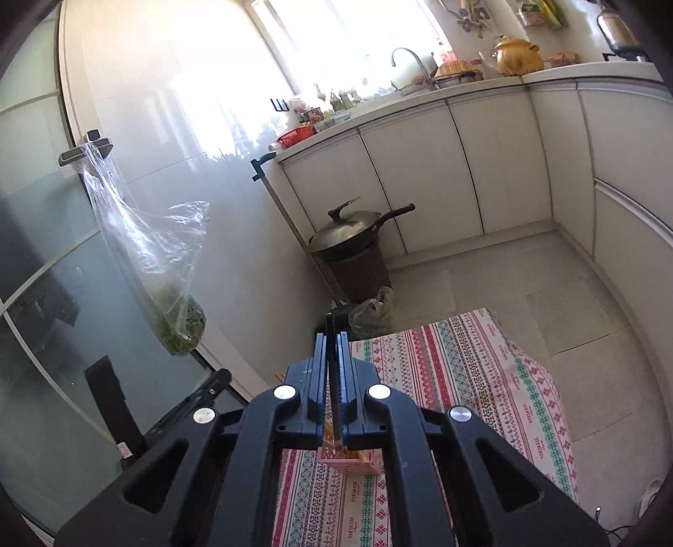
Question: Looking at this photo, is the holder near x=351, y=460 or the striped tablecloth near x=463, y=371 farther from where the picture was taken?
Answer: striped tablecloth

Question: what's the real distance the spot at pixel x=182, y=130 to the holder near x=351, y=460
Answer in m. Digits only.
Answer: 0.92

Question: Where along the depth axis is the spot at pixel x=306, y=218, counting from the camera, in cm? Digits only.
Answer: 125

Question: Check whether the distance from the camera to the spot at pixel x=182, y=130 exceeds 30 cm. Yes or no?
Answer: yes

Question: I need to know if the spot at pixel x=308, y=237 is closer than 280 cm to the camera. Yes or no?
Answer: yes

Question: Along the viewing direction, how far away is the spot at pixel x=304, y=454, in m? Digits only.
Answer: 0.42

